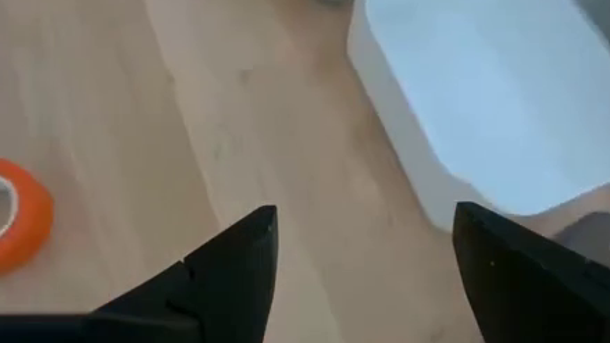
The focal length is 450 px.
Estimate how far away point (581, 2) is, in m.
1.752
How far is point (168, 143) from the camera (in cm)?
29.6
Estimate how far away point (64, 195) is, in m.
0.271
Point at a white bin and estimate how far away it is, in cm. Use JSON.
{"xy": [521, 120], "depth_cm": 35.2}
